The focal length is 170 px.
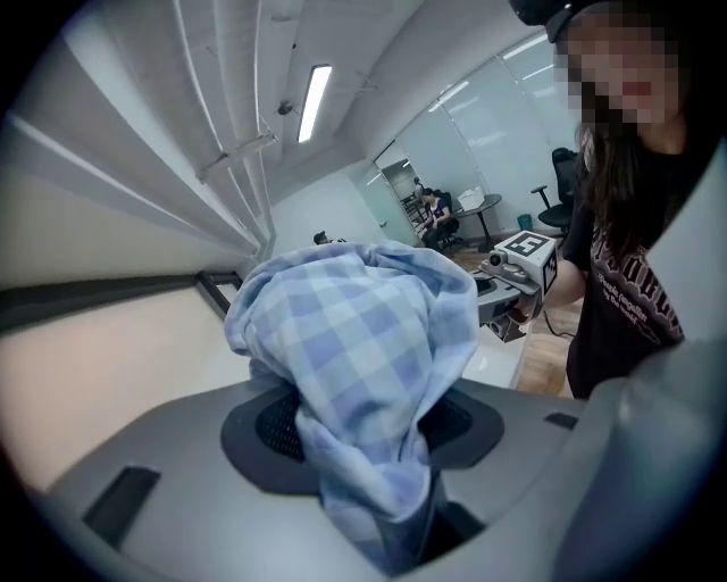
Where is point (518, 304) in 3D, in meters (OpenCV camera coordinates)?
(0.215, 0.021, 0.190)

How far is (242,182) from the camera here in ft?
7.95

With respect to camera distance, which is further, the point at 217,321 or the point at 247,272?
the point at 247,272

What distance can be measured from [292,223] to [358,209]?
53.26 inches

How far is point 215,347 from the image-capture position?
0.78 meters

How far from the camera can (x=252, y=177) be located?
88.5 centimetres

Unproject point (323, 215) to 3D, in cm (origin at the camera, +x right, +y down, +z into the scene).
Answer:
(-78.2, -141.4, 310.1)

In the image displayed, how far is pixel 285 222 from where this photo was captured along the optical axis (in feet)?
9.38

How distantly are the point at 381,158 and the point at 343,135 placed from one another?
99.1 cm

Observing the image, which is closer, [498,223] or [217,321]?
[217,321]

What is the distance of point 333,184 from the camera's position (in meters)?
3.10

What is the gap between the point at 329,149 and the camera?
2.97m

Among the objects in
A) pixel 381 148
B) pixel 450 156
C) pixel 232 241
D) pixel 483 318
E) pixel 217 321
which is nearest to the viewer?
pixel 483 318

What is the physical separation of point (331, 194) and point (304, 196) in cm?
51.3

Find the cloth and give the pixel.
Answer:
[351, 342]

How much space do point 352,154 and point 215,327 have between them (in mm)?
3984

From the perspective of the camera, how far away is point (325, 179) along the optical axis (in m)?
3.02

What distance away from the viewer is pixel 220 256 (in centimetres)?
108.5
